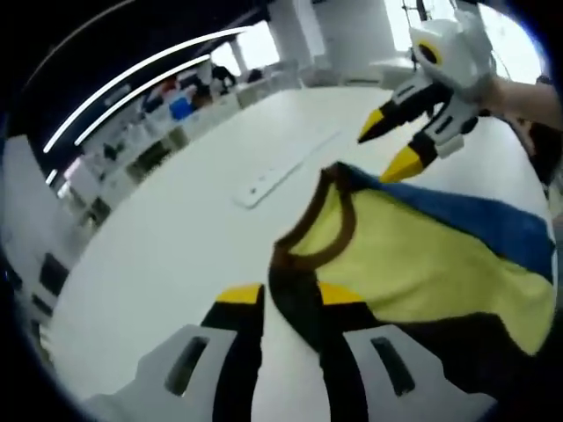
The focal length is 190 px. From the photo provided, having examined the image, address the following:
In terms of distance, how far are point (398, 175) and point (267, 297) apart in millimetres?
184

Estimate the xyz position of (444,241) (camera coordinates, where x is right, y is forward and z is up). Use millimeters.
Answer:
(180, 156, -40)

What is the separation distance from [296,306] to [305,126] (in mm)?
447

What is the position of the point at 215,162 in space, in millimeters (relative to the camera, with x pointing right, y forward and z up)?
(-194, 468, 119)

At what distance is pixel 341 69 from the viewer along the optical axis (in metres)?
3.808

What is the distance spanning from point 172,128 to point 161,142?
92.5cm

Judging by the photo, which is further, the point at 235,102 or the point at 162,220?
the point at 235,102

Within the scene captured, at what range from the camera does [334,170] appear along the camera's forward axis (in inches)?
9.58

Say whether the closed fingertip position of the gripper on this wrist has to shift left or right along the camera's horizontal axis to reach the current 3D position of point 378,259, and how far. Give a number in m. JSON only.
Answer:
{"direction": "right", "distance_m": 0.099}

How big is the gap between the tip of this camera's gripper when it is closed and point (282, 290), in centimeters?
5.3

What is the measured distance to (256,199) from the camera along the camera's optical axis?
0.309 m

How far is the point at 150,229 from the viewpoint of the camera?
0.342 meters

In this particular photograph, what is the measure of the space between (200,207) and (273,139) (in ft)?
0.840

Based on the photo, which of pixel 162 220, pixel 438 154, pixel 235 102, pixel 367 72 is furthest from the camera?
pixel 367 72

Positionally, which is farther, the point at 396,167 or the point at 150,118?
the point at 150,118

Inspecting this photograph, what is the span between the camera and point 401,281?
0.151 metres

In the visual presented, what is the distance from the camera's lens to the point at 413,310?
12.6 centimetres

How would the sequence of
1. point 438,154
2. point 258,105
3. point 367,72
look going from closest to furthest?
point 438,154 < point 258,105 < point 367,72

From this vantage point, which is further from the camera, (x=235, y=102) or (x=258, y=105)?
(x=235, y=102)

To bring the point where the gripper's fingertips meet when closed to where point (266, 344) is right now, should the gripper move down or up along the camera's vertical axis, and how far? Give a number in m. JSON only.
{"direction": "down", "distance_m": 0.086}

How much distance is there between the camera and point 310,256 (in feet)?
0.661

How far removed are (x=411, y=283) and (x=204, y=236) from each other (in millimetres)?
293

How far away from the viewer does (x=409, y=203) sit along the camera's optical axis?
7.57 inches

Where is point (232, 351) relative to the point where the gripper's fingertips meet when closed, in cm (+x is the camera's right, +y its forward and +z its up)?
(-1.8, -7.3, -0.3)

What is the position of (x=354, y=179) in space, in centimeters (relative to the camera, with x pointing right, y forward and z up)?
(8.8, 23.7, 3.5)

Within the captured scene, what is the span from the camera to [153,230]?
0.336 metres

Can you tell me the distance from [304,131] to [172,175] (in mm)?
428
